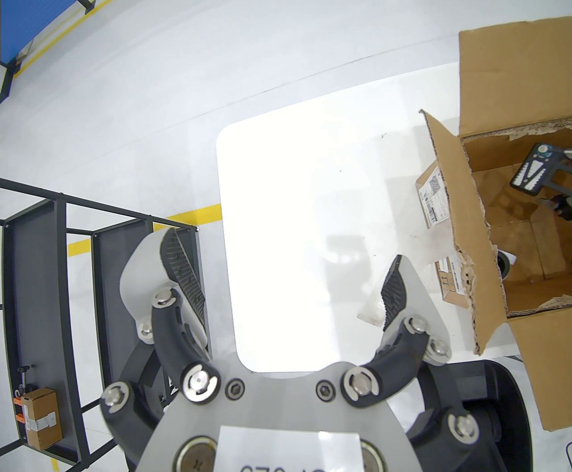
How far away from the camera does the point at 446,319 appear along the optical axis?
375mm

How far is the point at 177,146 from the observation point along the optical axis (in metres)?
1.35

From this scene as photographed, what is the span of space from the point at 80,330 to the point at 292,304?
177.3 centimetres

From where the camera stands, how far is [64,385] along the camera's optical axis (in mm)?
567

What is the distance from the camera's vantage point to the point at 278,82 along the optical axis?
1225 mm

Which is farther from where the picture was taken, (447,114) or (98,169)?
(98,169)

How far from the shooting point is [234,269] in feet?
1.62

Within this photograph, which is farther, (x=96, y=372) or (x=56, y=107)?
(x=56, y=107)

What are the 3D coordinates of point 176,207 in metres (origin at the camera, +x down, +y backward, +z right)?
(-0.202, -1.300, -0.616)

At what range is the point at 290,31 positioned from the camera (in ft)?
4.08

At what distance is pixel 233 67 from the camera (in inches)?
51.77

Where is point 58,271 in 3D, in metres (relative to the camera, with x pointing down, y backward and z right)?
(0.088, -0.565, -0.616)

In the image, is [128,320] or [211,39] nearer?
[128,320]

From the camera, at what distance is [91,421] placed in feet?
4.41

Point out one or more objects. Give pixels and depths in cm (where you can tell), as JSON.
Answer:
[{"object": "small carton", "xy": [38, 419]}, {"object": "black rack", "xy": [27, 291]}, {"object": "white table", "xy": [291, 201], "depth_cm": 47.9}]

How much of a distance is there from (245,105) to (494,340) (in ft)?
4.79

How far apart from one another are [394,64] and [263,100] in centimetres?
72.5

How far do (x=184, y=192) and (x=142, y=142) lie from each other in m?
0.55
